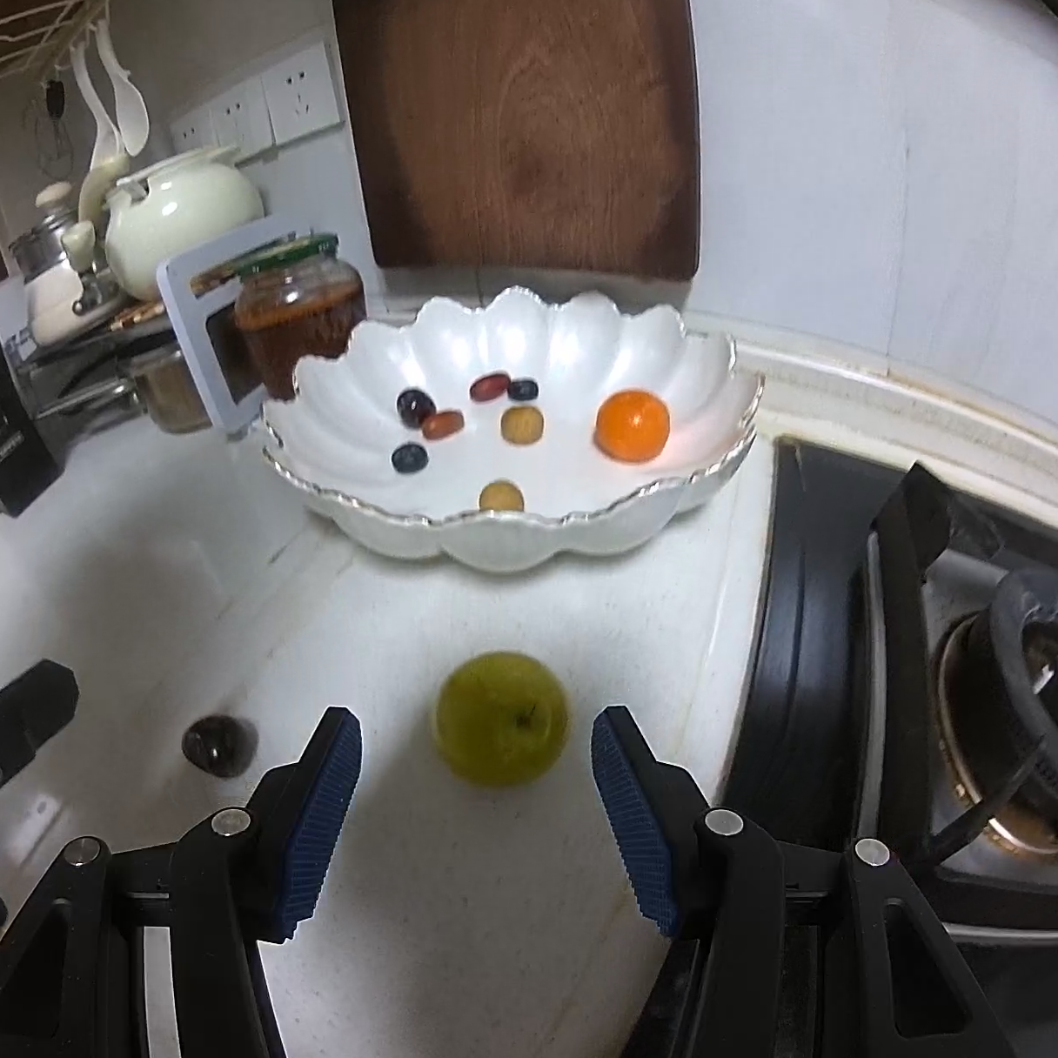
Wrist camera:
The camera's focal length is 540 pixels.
Input: How wide does the hand have to open to take the green fruit?
Output: 4.5 cm
Input: The green fruit — depth?
Output: 16.4 cm
